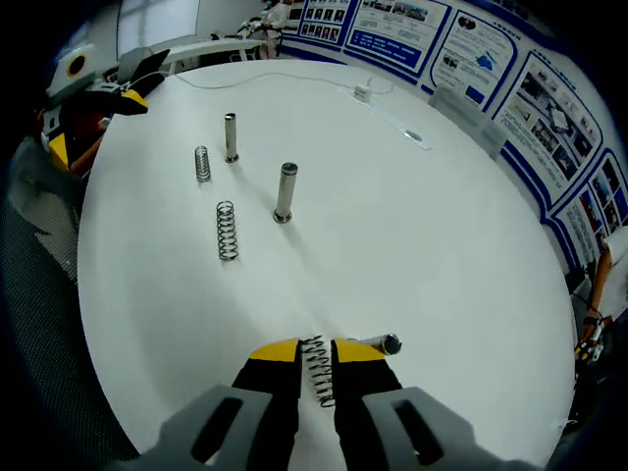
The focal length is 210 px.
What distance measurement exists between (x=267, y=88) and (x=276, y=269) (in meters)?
0.42

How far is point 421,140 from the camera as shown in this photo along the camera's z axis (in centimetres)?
37.5

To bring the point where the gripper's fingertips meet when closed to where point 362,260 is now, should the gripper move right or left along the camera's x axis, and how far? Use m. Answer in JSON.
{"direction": "right", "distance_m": 0.035}

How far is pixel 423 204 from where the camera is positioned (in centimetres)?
24.6

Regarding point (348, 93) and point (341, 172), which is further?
point (348, 93)

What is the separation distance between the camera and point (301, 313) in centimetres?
14.4

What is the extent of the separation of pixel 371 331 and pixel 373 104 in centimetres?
51.8

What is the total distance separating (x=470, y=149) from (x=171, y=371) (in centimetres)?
85.4

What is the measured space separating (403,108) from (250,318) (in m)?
0.67

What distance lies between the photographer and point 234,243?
0.15m

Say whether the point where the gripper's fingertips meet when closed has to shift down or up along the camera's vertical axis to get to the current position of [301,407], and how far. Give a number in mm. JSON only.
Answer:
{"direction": "down", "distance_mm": 51}

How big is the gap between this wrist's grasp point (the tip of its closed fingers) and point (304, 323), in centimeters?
2.1

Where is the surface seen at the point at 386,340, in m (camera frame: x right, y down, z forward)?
(0.034, 0.049, 0.090)

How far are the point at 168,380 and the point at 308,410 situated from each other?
0.10m

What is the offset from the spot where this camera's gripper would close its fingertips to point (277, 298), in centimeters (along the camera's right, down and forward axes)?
(-3.4, -2.1, 2.0)

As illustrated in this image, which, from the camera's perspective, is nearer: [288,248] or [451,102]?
[288,248]

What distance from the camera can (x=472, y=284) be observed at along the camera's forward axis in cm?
19.9

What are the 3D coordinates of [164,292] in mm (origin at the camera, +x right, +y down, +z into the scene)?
(-118, 39, 123)

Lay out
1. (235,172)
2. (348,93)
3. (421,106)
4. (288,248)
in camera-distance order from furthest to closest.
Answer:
1. (421,106)
2. (348,93)
3. (235,172)
4. (288,248)

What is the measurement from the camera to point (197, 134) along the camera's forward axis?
0.22 m

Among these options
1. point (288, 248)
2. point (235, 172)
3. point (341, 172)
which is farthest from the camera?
point (341, 172)

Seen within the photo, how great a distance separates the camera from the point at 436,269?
0.20 meters

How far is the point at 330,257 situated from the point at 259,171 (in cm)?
12.1

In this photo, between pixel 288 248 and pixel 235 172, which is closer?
pixel 288 248

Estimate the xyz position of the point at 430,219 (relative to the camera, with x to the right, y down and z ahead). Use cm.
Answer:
(14.3, -2.9, 23.5)

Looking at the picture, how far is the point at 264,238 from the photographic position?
0.552 feet

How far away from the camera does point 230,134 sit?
7.01 inches
